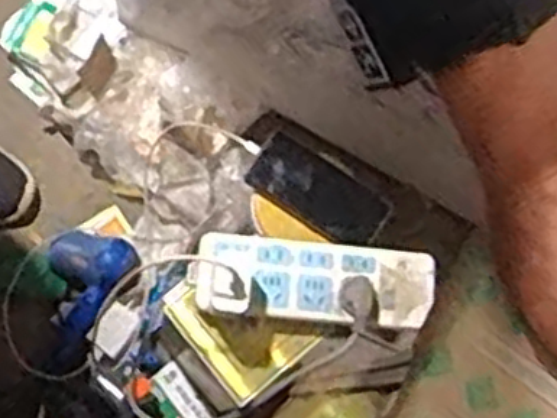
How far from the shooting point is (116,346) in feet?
3.907

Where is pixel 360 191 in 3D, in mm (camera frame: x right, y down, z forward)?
(93, -20, 1100)

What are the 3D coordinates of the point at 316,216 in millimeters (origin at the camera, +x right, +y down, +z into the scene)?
(42, 8, 1090)

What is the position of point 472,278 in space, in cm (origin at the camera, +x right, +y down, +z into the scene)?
(7.6, 2.7, 38.7)

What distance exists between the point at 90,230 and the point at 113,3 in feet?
0.993

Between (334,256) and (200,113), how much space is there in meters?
0.315

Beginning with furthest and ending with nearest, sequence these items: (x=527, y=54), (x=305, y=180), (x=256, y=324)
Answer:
1. (x=305, y=180)
2. (x=256, y=324)
3. (x=527, y=54)

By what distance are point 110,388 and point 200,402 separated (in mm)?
112

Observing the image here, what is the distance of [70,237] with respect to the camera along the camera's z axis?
120.4 cm

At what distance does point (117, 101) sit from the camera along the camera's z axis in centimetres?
121.3

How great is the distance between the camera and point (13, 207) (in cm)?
123.6

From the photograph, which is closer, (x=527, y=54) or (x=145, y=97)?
(x=527, y=54)

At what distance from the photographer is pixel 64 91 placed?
48.83 inches

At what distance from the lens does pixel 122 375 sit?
1.181 metres

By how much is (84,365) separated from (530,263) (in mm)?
905

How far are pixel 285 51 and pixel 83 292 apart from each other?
1.291ft

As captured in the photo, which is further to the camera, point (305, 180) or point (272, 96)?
point (272, 96)

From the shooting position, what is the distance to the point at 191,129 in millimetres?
1191

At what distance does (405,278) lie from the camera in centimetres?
94.8

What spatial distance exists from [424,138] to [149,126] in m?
0.341

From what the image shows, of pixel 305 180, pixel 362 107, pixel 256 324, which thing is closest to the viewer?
pixel 256 324

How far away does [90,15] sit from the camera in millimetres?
1256
